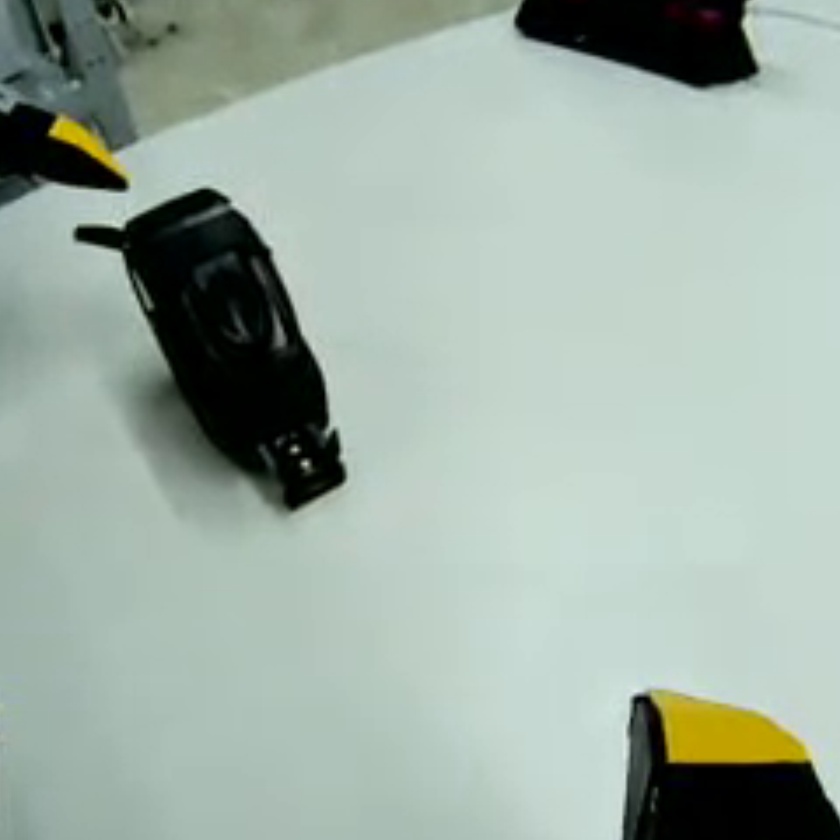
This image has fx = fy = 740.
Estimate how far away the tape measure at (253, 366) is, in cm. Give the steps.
Physical span ≈ 11.3 cm
Endpoints: (151, 210), (333, 488)
Span in pixels = √((333 - 151)² + (488 - 210)²) = 332 px
Distance = focal length × physical span / span in pixels = 740 × 11.3 / 332 = 25.2 cm
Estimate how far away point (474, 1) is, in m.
2.973
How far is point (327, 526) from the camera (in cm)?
23.5
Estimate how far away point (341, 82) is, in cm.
56.6
